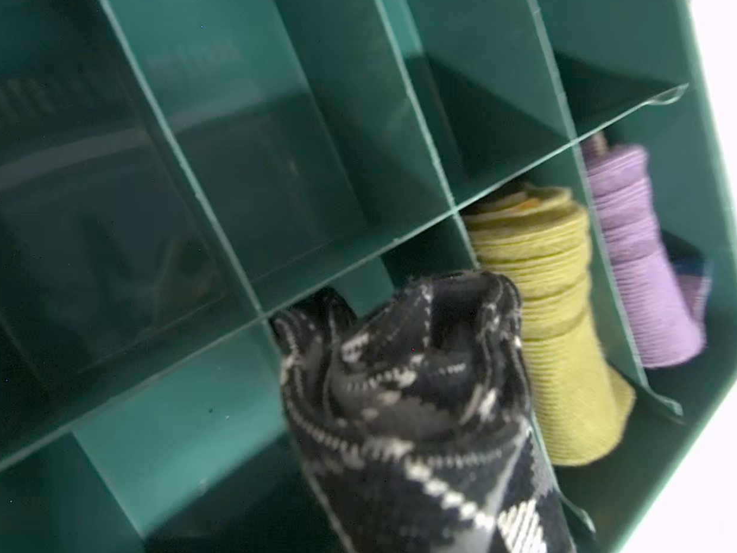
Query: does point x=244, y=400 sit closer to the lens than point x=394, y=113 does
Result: no
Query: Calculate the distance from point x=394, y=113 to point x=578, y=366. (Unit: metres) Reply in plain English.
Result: Point x=394, y=113 and point x=578, y=366 sit about 0.096 meters from each other.
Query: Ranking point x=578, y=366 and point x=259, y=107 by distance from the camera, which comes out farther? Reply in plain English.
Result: Ranking point x=578, y=366 and point x=259, y=107 by depth, the farther comes out as point x=259, y=107.
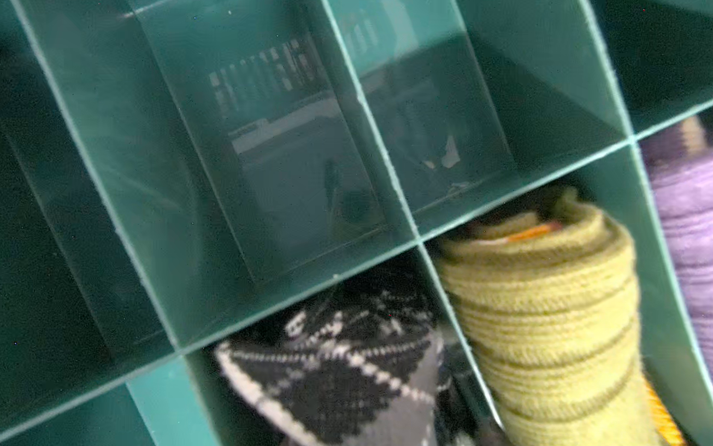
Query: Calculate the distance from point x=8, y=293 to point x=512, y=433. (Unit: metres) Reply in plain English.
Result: Point x=8, y=293 and point x=512, y=433 sit about 0.165 meters from each other.
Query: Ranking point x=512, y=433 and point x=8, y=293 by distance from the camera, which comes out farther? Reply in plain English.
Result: Ranking point x=512, y=433 and point x=8, y=293 by depth, the farther comes out as point x=8, y=293.
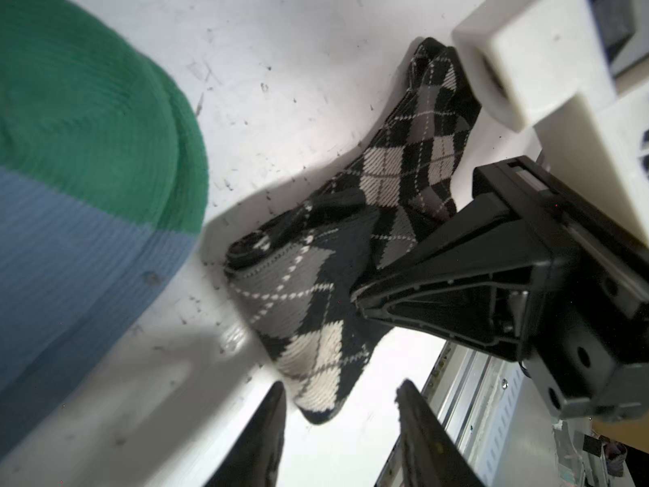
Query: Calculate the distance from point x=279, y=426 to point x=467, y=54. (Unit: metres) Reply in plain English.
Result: Point x=279, y=426 and point x=467, y=54 sit about 0.121 meters from each other.
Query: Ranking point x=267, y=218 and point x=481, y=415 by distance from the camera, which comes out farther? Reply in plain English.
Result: Ranking point x=267, y=218 and point x=481, y=415 by depth, the farther comes out as point x=481, y=415.
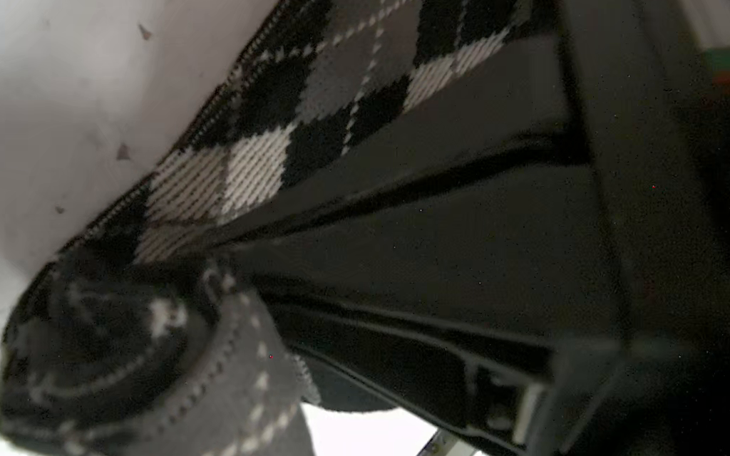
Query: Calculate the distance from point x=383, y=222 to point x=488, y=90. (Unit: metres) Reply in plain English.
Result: Point x=383, y=222 and point x=488, y=90 sit about 0.024 meters from each other.
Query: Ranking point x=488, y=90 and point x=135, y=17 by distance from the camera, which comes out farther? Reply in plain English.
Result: Ranking point x=488, y=90 and point x=135, y=17 by depth, the farther comes out as point x=135, y=17.
